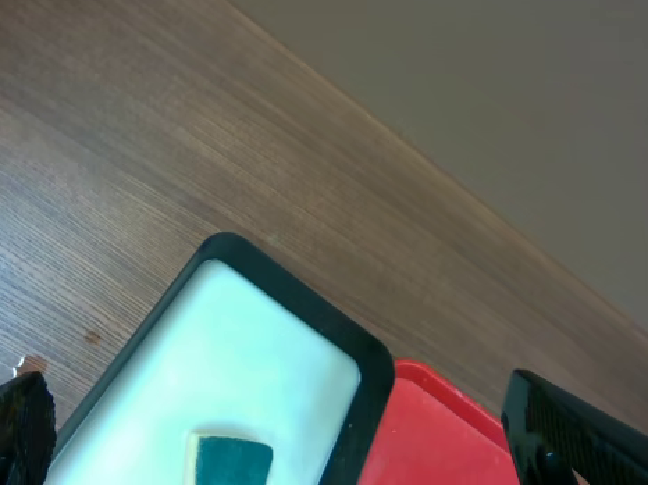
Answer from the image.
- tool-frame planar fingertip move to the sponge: left by 1 inch; down by 7 inches
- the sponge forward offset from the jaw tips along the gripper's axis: 5 inches
